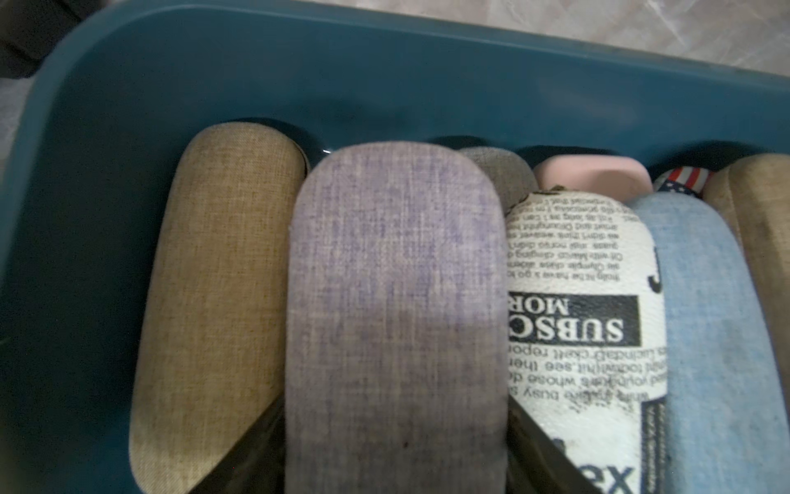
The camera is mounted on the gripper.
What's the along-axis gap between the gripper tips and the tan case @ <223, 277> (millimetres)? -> 36 millimetres
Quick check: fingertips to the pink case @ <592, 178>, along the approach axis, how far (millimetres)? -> 85 millimetres
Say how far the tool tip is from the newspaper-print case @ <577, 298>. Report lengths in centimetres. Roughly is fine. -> 7 centimetres
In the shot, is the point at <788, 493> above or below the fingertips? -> below
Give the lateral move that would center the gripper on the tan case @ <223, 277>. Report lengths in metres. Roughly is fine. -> 0.07 metres left
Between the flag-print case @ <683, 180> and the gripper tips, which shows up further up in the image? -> the flag-print case @ <683, 180>
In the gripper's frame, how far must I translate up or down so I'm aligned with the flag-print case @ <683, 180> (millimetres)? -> 48 millimetres up
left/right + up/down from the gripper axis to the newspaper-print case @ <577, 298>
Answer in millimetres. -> 59 millimetres right and 33 millimetres up
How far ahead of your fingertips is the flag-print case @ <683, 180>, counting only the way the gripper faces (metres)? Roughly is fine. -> 0.09 metres
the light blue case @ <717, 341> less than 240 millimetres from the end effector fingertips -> yes
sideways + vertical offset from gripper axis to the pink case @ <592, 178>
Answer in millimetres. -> 107 millimetres right and 51 millimetres up
